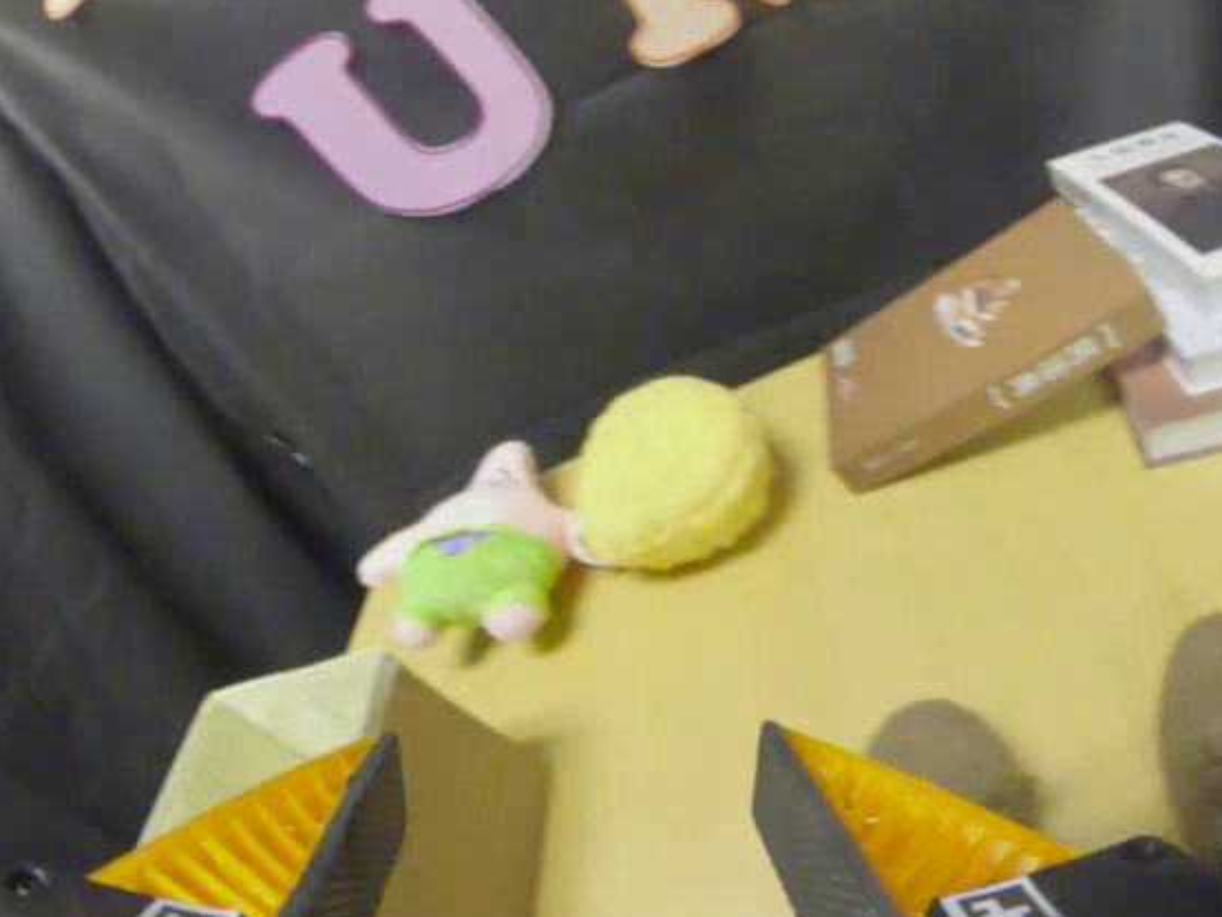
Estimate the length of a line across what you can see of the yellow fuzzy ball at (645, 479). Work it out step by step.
Real size ≈ 14.8 cm
Endpoints: (576, 503), (762, 441)
Apparent size = sqrt((762 - 576)^2 + (503 - 441)^2) = 196 px
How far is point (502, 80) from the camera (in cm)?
66.6
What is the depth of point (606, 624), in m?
0.547
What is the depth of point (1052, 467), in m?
0.423
